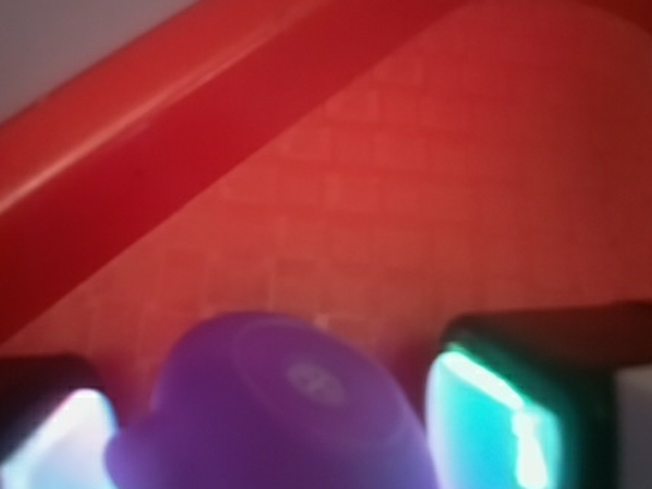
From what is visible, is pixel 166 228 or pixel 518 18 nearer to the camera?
pixel 166 228

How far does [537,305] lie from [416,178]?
0.088 ft

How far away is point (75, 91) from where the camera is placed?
0.181 ft

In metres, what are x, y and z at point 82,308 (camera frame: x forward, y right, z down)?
(0.063, -0.032, 0.009)

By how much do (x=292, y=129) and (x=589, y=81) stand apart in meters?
0.057

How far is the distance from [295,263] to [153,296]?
0.066ft

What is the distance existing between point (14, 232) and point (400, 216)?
5.2 cm

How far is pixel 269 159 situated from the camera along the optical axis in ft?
0.241

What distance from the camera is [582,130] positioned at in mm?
88

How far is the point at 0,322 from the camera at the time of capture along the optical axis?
0.192ft

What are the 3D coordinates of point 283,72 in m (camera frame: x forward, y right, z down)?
(0.068, -0.006, -0.024)

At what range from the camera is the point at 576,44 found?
9.2 cm

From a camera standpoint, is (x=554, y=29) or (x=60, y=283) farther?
(x=554, y=29)

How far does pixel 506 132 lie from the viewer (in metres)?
0.084

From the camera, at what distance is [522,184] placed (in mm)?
82

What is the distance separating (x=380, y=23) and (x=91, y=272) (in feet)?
0.187

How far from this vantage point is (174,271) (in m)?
0.067

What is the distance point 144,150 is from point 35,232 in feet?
0.053

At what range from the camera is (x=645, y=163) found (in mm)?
89

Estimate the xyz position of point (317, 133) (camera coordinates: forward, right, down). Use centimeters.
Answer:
(7.6, -0.1, -1.7)

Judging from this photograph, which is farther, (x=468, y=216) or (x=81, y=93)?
(x=468, y=216)
